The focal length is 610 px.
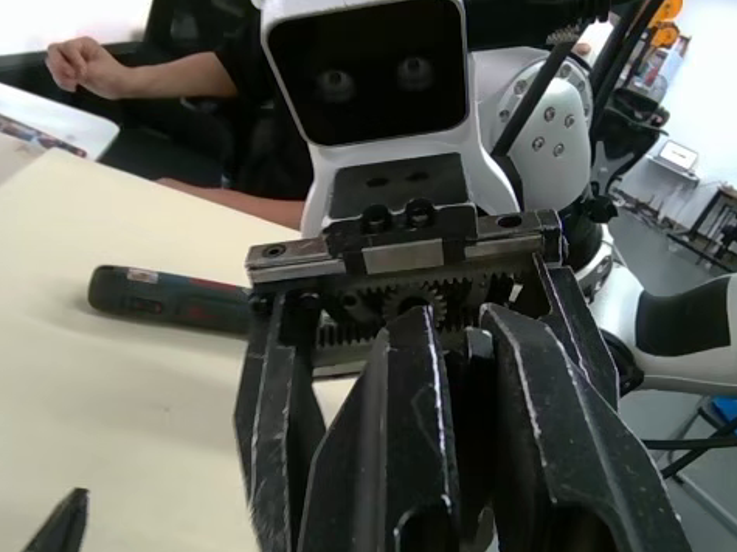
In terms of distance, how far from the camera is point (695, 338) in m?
0.307

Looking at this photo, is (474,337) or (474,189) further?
(474,189)

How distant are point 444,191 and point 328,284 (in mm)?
34

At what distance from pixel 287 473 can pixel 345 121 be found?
0.081 meters

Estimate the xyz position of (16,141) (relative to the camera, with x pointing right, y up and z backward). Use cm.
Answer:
(-34.1, 13.0, -61.4)

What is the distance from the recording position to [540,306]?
134mm

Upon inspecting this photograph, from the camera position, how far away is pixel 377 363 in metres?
0.073

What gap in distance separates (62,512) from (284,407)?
0.266ft

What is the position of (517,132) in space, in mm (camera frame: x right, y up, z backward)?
(55, 53, -224)

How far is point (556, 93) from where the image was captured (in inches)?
8.52

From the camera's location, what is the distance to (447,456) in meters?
0.060

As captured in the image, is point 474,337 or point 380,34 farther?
point 380,34

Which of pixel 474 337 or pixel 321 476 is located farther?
pixel 474 337

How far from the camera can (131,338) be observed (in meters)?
0.418

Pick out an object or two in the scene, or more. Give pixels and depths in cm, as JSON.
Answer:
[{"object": "screwdriver", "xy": [168, 300], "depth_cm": 43.9}]

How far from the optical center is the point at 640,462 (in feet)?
0.200

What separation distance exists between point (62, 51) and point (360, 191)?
1063mm

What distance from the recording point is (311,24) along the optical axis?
0.117m
